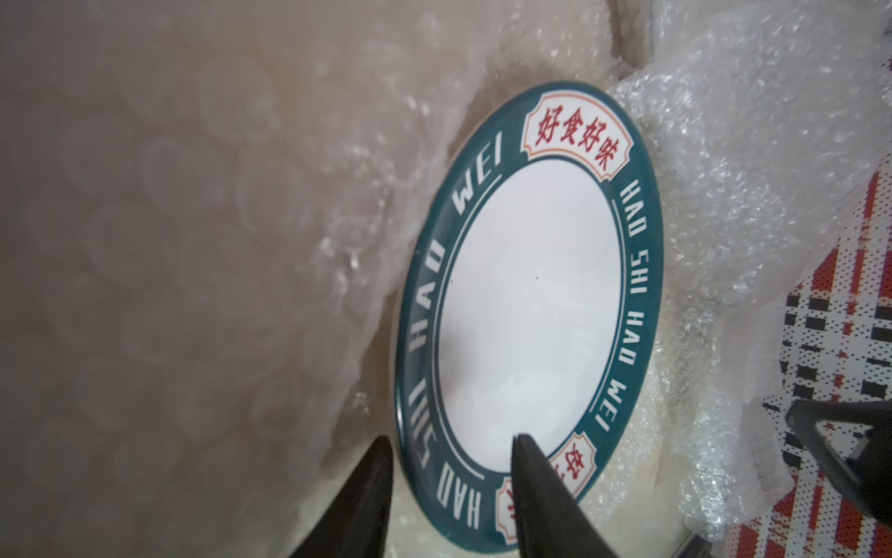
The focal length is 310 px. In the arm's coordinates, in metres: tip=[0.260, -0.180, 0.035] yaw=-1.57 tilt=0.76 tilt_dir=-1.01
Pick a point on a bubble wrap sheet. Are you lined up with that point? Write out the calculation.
Bubble wrap sheet: at (227, 142)
Going straight down, the gripper lands at: (425, 433)
Gap right in the image ≈ -0.049 m
Gap up in the image ≈ 0.081 m
Image right, in the arm's axes = (cos(yaw), sin(yaw)) = (cos(-1.57), sin(-1.57)) = (0.001, -1.000)
Image up, in the arm's axes = (-sin(yaw), cos(yaw)) = (1.000, 0.001)
Move = gap right * image right + gap up * image up = -0.049 * (0.001, -1.000) + 0.081 * (1.000, 0.001) = (0.081, 0.049) m
Goal = tip + move = (0.260, -0.180) + (0.081, 0.049) = (0.341, -0.131) m
Distance to move = sqrt(0.081^2 + 0.049^2) = 0.095 m
Lined up (within 0.02 m)? 0.095 >= 0.02, so no
